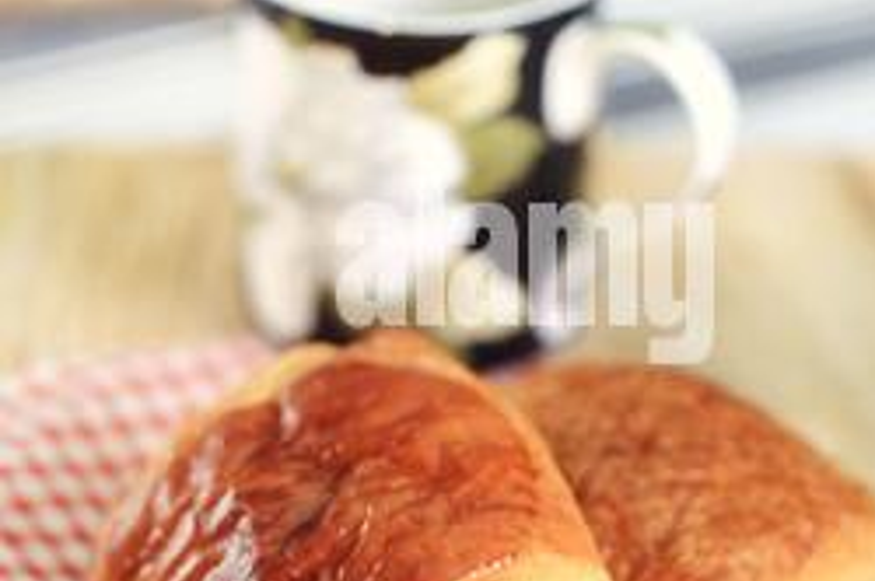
(1) Determine whether the mug handle at column 666, row 61 is narrower than 0.07 meters.
Solution: yep
(2) Could you tell me how far apart the white rim of mug at column 425, row 22 and the mug handle at column 666, row 61 really are, in metres? Tell me briefly.
Solution: Best guess: 0.059 meters.
